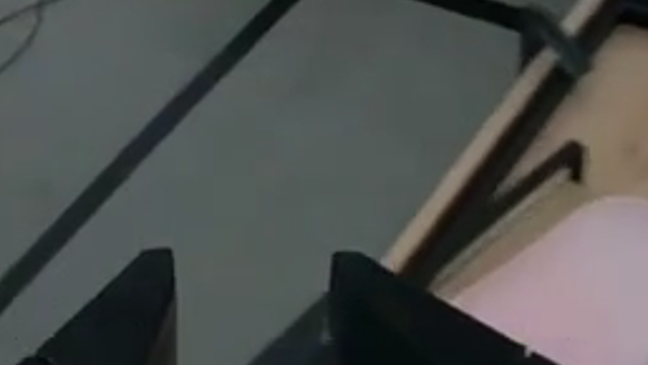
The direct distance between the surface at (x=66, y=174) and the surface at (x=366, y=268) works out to 194.7 cm.
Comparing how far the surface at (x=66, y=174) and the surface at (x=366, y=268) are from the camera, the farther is the surface at (x=66, y=174).
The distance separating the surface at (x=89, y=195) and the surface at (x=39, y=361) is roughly 189.5 cm.
